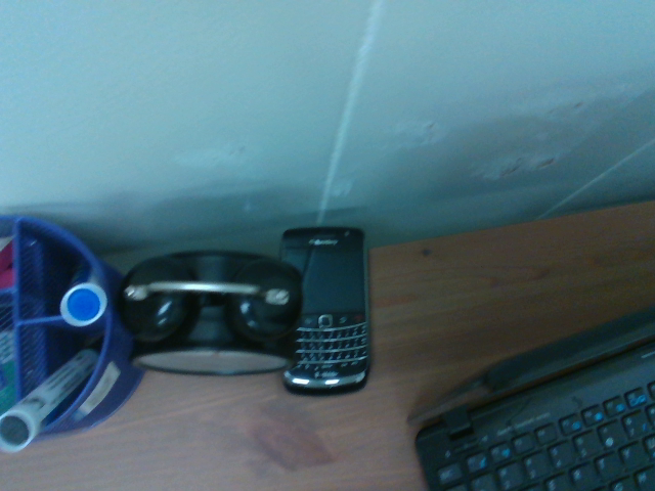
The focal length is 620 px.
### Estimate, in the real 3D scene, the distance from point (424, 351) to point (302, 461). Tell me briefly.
In the real scene, point (424, 351) and point (302, 461) are separated by 11.4 cm, point to point.

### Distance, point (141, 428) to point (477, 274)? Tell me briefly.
The estimated distance from point (477, 274) to point (141, 428) is 26.2 cm.

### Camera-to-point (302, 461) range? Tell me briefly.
From the lens, point (302, 461) is about 42.6 cm away.

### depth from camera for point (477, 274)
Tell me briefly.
From where the picture was taken, point (477, 274) is about 46.4 cm away.

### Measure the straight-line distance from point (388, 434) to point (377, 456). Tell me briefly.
The direct distance between point (388, 434) and point (377, 456) works out to 1.7 cm.

